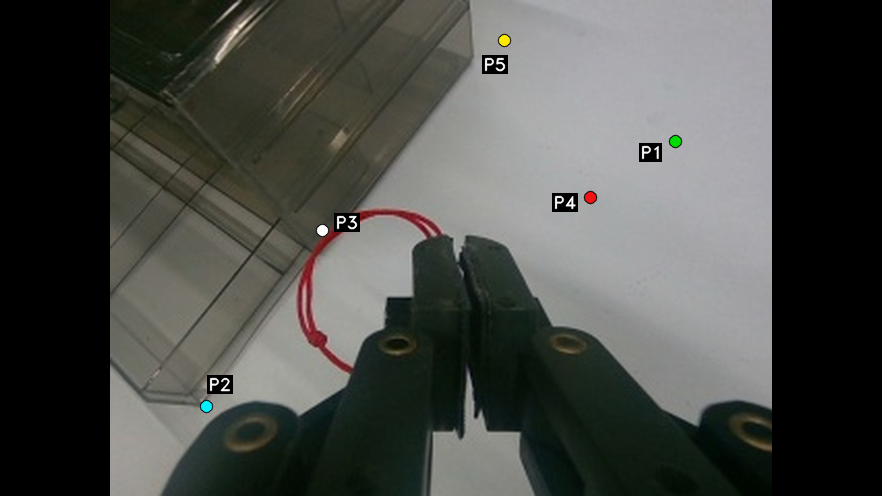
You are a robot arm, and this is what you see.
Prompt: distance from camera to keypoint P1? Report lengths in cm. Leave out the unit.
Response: 20.4

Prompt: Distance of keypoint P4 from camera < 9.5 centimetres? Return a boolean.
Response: False

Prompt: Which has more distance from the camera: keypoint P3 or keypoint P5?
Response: keypoint P5

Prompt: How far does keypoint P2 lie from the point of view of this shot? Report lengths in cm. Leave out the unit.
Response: 18.3

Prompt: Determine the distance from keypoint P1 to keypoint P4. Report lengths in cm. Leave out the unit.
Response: 4.7

